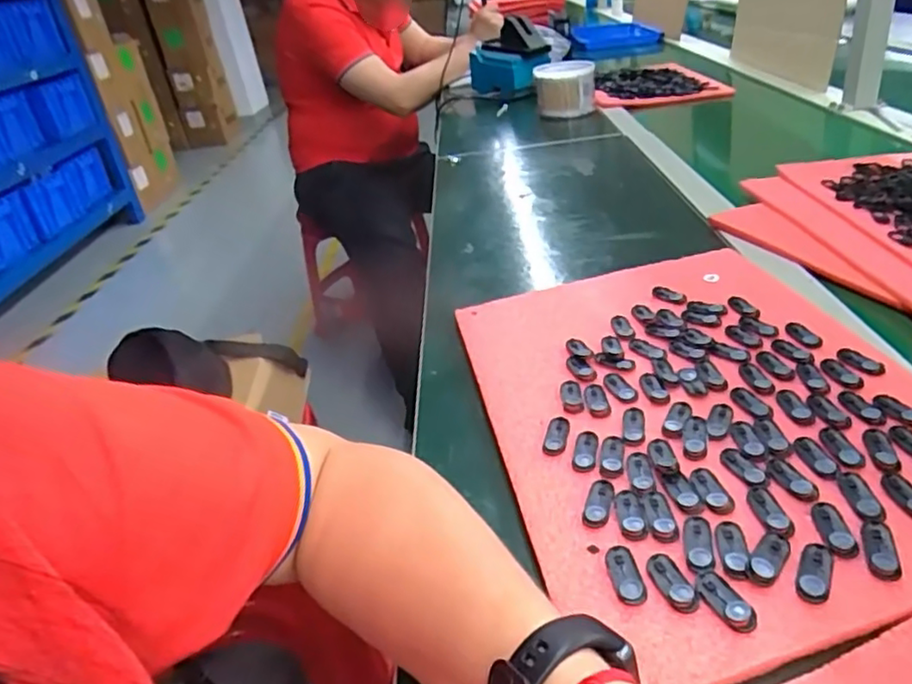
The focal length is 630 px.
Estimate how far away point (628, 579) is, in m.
0.301
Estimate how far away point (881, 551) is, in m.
0.299
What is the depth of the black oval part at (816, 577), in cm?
29.3
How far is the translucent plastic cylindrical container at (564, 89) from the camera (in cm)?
115.9
